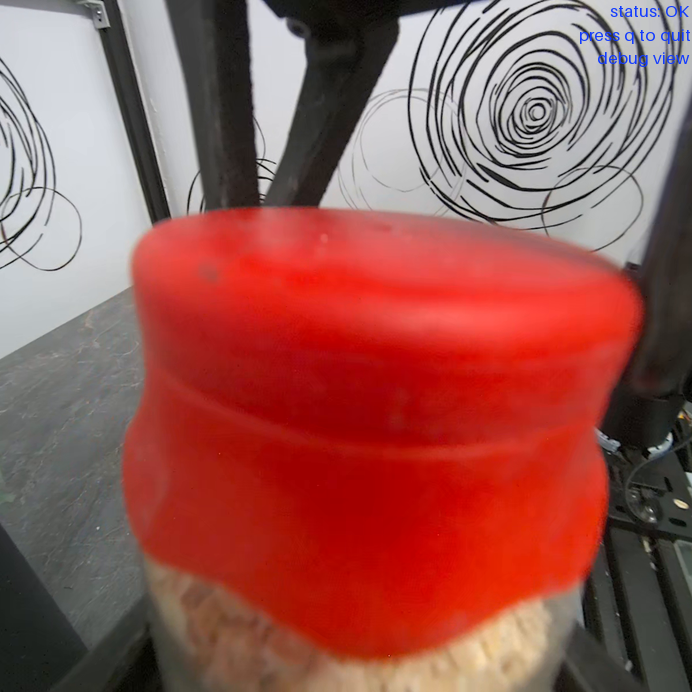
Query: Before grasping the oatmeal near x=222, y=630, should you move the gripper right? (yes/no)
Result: no
